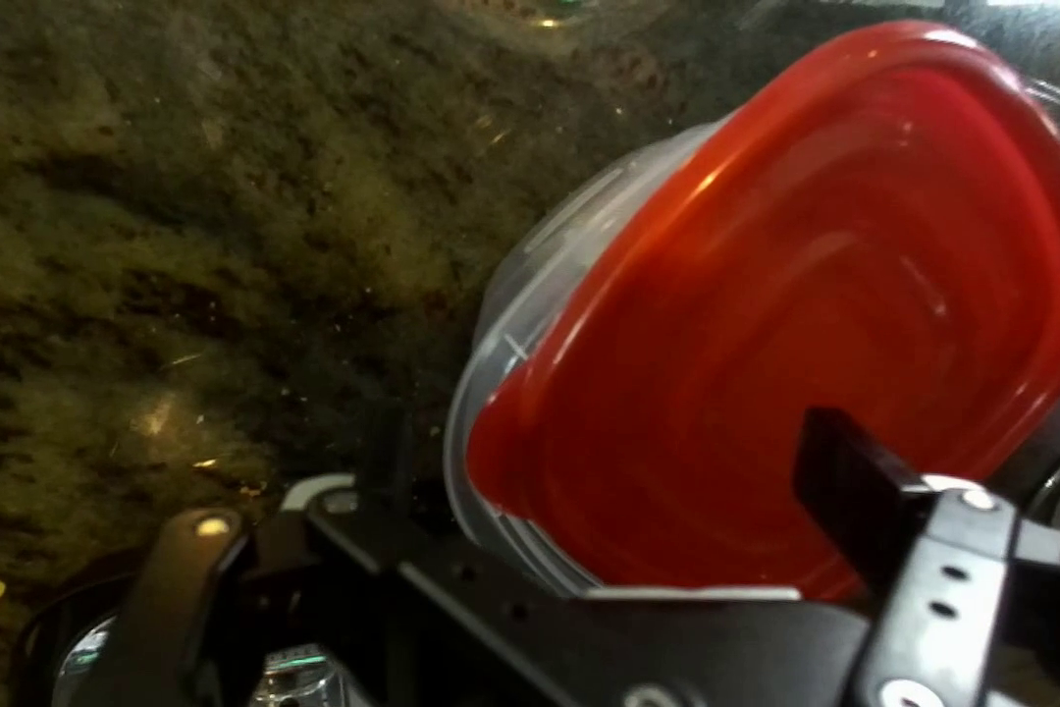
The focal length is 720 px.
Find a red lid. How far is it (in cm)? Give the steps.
Location: (840, 271)
Edge pixels: (587, 568), (1041, 114)
Apparent size = sqrt((1041 - 587)**2 + (568 - 114)**2) = 642 px
Physical size ~ 15.4 cm
Depth = focal length * physical size / apparent size = 720 * 15.4 / 642 = 17.3 cm
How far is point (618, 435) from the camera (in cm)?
18.2
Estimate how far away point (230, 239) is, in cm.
22.5
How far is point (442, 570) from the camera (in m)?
0.091
